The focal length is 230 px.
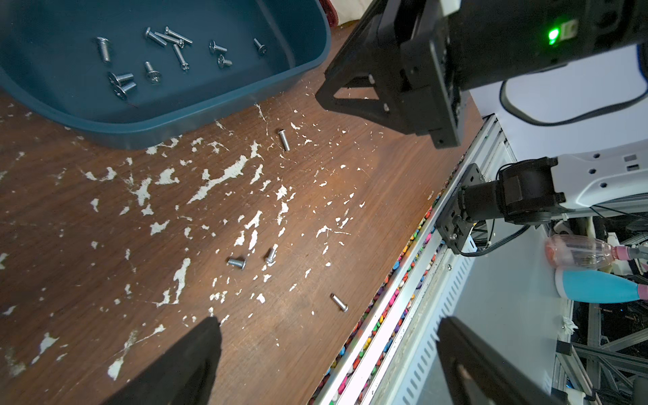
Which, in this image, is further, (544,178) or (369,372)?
(544,178)

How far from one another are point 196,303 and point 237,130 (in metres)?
0.158

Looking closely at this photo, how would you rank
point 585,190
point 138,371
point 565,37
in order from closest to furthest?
point 565,37 < point 138,371 < point 585,190

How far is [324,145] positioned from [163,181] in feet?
0.577

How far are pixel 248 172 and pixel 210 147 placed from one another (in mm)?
41

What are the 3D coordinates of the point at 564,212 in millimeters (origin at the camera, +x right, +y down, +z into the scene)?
(311, 15, 296)

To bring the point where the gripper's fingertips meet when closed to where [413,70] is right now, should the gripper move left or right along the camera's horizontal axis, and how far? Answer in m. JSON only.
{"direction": "right", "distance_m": 0.038}

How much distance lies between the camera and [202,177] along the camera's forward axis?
212 millimetres

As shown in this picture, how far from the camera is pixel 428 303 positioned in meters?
0.344

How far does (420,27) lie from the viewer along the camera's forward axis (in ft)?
0.306

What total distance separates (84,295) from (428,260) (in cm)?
39.4

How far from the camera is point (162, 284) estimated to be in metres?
0.184

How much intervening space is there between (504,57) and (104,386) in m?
0.302

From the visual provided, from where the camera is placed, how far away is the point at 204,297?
0.198 meters

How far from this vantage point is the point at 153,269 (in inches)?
7.20

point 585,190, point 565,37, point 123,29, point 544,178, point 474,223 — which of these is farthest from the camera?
point 474,223

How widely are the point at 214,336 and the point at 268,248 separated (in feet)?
0.471

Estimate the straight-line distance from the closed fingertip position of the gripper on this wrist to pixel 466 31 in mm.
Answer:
135

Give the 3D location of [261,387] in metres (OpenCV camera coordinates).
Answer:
(-0.060, 0.163, 0.211)

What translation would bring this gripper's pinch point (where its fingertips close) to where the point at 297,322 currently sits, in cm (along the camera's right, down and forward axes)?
(-3.1, 6.9, 14.3)

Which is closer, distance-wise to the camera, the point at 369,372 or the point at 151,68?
the point at 151,68

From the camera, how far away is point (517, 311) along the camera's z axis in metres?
0.484

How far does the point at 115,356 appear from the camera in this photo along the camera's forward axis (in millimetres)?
164

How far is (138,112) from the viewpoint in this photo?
0.628 feet

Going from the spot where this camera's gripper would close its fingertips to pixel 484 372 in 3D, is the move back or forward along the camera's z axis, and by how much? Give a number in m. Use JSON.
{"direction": "back", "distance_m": 0.027}

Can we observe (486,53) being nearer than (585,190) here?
Yes

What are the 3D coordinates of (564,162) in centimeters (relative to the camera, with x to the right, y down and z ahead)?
(29.8, -4.4, 28.4)
